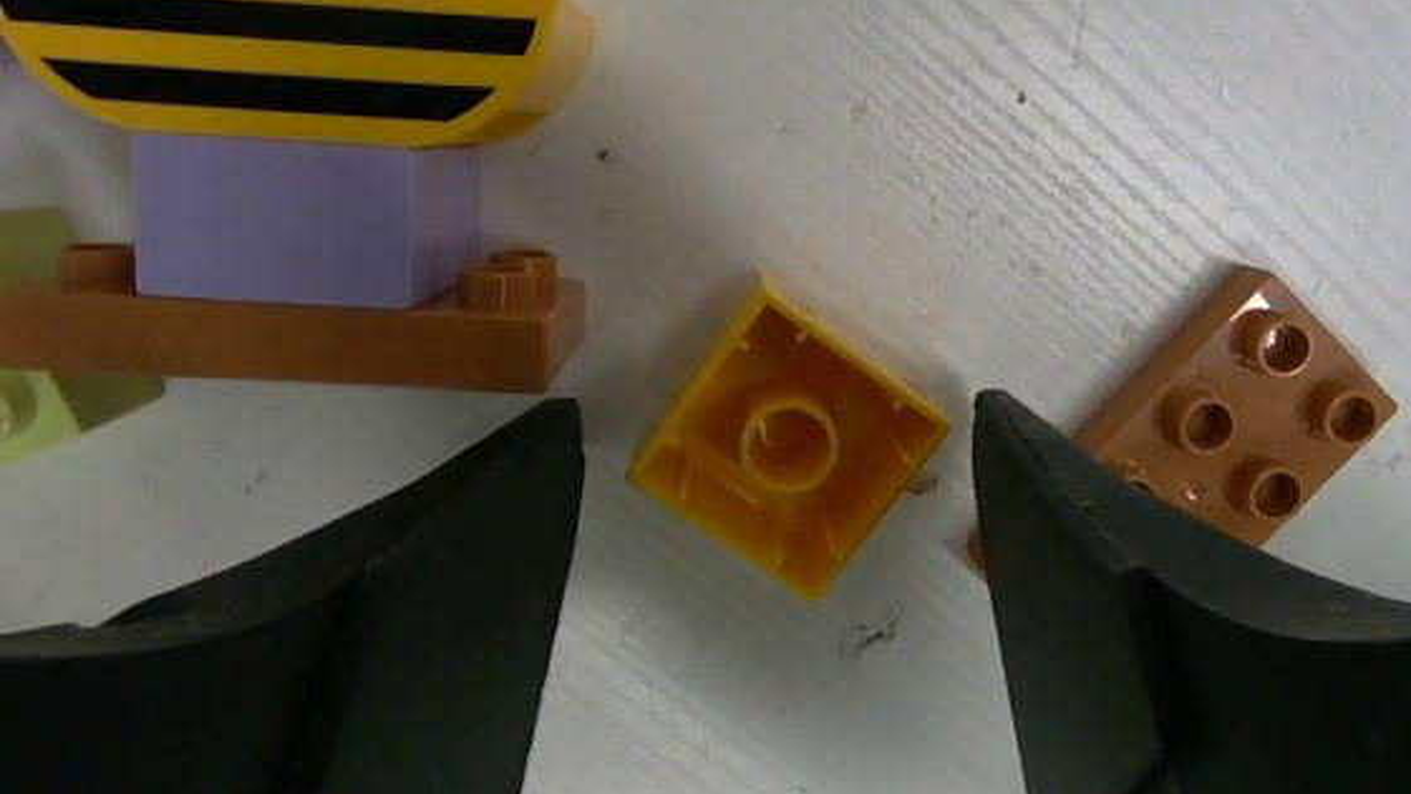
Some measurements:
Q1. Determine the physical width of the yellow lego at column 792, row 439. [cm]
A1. 3.2 centimetres.

